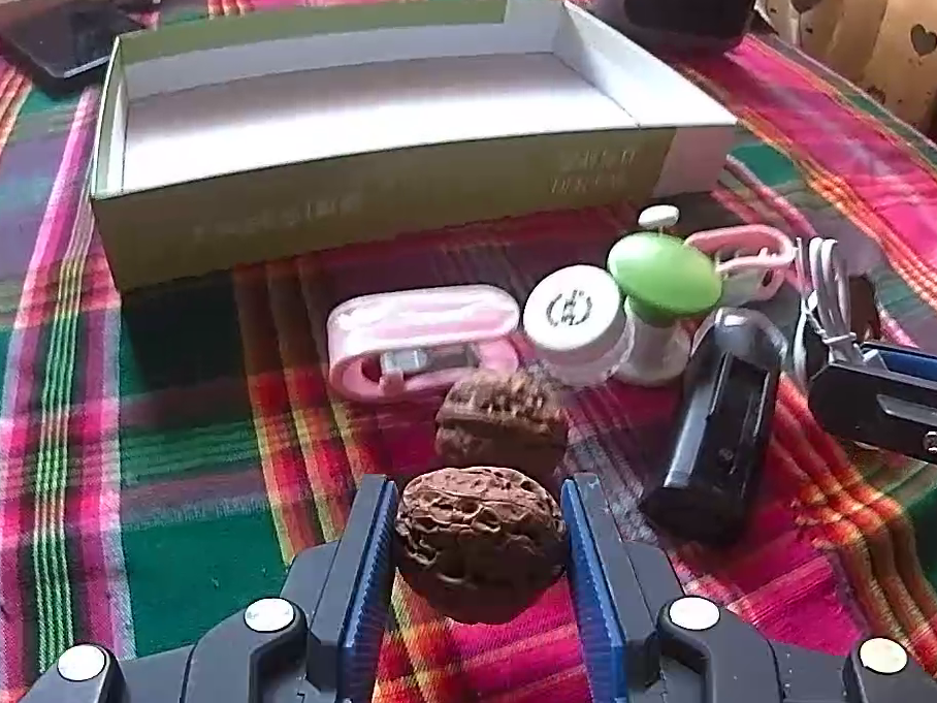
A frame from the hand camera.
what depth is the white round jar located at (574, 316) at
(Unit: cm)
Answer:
Depth: 16.6 centimetres.
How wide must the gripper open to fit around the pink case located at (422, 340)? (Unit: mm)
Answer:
Looks like 26 millimetres.
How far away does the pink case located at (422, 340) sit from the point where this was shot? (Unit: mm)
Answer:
Depth: 153 millimetres.
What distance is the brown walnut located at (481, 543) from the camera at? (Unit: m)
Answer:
Its depth is about 0.101 metres.
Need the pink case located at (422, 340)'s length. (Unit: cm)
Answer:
Best guess, 4.6 centimetres.
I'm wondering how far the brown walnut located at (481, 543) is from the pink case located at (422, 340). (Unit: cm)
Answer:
Roughly 6.3 centimetres.
